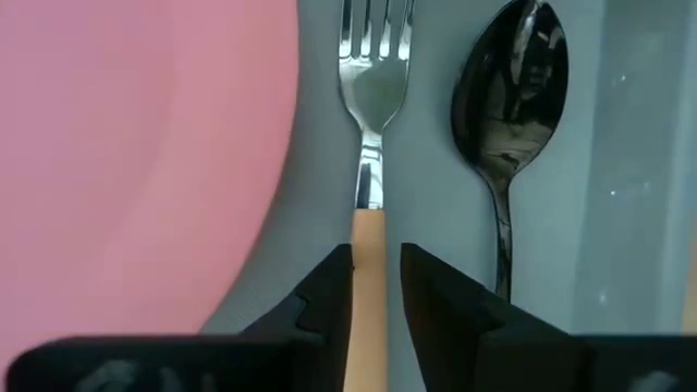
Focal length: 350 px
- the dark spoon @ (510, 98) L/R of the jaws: right
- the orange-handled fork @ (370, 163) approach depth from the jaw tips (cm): 2
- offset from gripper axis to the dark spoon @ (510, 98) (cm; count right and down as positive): (4, -5)
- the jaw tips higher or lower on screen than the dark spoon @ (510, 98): lower
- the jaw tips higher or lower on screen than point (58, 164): lower
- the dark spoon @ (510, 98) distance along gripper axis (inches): 1
